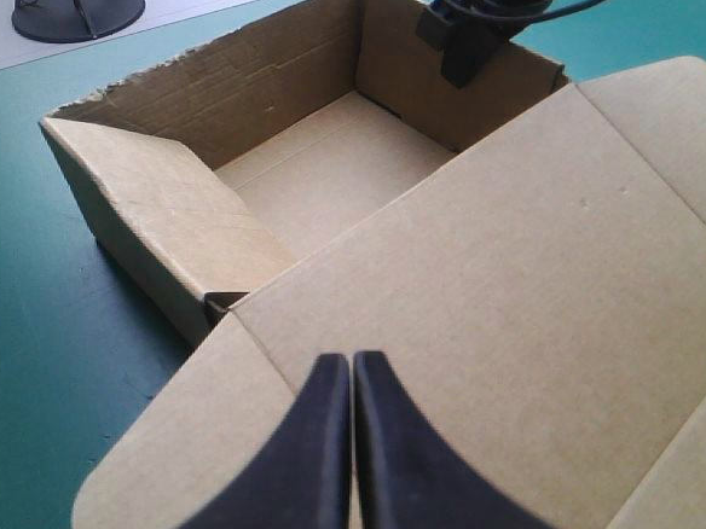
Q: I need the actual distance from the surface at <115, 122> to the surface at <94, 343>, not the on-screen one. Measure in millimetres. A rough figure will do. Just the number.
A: 145
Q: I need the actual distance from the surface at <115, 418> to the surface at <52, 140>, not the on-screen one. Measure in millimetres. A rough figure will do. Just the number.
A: 166
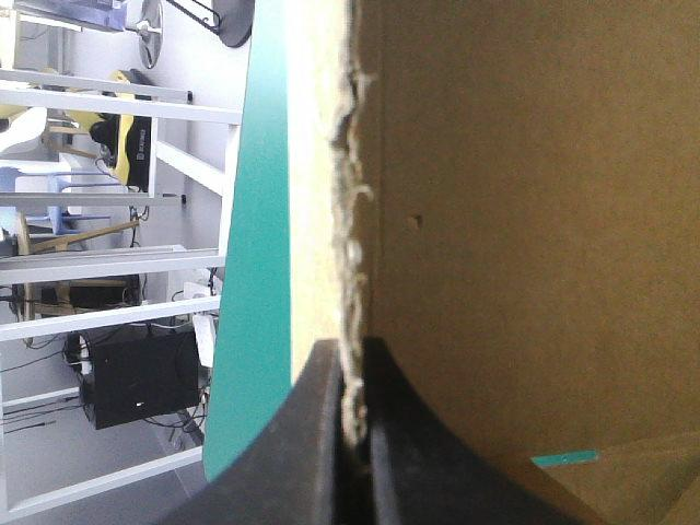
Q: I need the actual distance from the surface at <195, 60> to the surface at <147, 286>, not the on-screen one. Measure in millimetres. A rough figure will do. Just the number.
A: 1465
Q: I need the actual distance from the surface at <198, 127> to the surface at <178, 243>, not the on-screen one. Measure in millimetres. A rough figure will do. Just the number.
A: 797
